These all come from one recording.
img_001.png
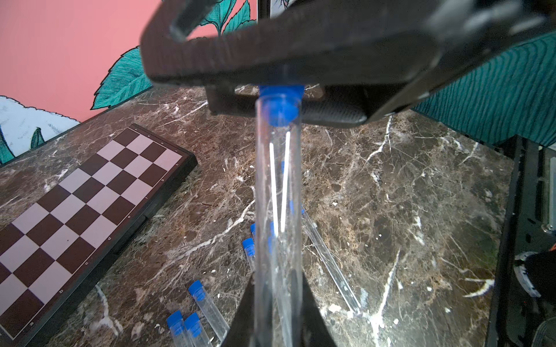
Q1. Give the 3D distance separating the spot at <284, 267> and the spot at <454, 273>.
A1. That's roughly 35.2cm.

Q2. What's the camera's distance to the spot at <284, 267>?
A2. That's 6.2cm.

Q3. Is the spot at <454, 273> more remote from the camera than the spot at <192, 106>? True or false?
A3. False

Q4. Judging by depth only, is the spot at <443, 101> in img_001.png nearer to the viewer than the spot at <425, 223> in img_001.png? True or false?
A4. False

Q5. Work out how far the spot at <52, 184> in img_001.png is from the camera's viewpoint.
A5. Approximately 32.6cm.

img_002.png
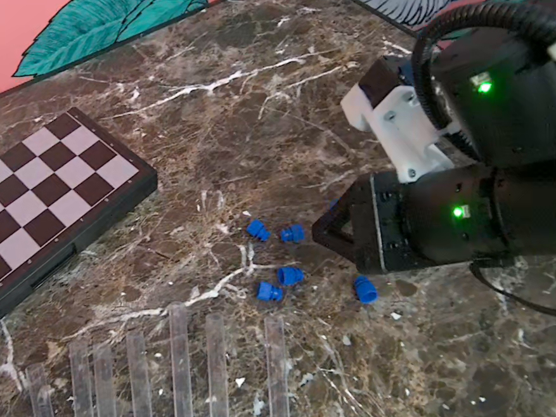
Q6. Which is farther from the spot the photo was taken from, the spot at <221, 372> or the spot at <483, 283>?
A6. The spot at <483, 283> is the more distant one.

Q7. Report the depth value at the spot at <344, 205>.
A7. Estimated at 38.5cm.

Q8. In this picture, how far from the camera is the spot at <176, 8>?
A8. Roughly 68.5cm.

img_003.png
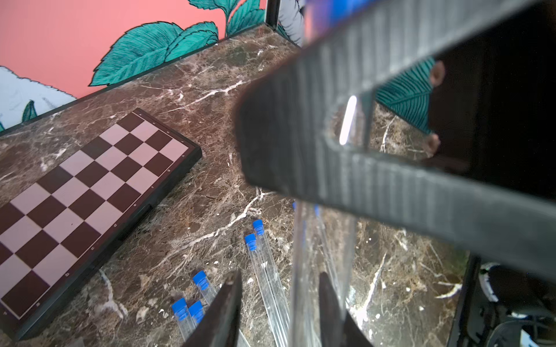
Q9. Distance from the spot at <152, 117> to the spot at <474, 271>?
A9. Close to 60.8cm.

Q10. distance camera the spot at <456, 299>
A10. I'd estimate 30.4cm.

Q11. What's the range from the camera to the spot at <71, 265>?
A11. Roughly 23.3cm from the viewpoint.

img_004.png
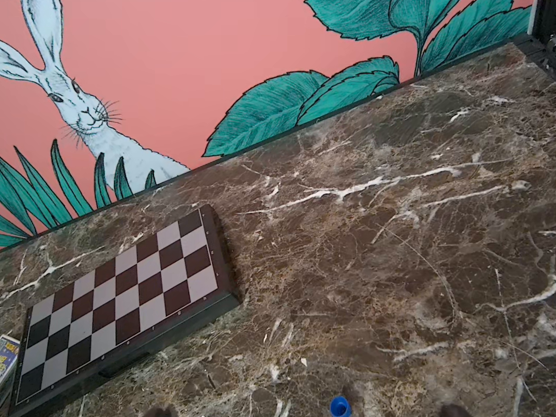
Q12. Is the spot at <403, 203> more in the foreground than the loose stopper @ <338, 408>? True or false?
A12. False

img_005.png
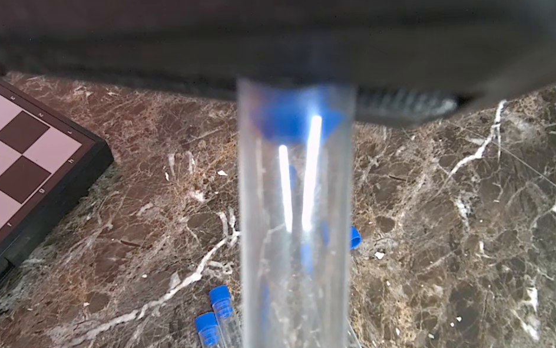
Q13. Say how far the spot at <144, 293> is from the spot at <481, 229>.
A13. Close to 30.2cm.

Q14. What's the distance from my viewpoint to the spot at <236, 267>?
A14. Somewhere near 32.6cm.

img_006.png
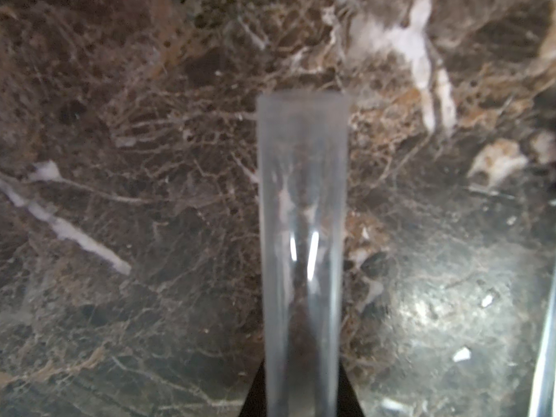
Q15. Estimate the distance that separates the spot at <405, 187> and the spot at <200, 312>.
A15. 7.9cm

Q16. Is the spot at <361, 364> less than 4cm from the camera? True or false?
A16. False

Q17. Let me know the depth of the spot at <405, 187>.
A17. Maybe 8.1cm.

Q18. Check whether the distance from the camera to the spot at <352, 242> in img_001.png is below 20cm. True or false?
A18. False

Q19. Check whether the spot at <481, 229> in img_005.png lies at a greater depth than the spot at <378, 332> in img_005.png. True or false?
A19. True

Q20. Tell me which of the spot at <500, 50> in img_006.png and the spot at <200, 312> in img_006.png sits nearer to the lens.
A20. The spot at <500, 50> in img_006.png is in front.

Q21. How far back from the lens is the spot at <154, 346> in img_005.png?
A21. The depth is 28.8cm.

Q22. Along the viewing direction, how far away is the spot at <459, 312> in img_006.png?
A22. That's 8.5cm.

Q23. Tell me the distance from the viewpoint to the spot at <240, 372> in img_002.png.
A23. It's about 36.0cm away.

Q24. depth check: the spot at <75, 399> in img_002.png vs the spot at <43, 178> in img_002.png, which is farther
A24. It would be the spot at <43, 178> in img_002.png.

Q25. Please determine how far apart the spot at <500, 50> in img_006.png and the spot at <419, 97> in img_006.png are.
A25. The distance is about 2.4cm.

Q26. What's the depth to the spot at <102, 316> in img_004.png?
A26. It's about 42.0cm away.

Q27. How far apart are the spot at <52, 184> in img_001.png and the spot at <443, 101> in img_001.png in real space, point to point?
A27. They're about 82.0cm apart.

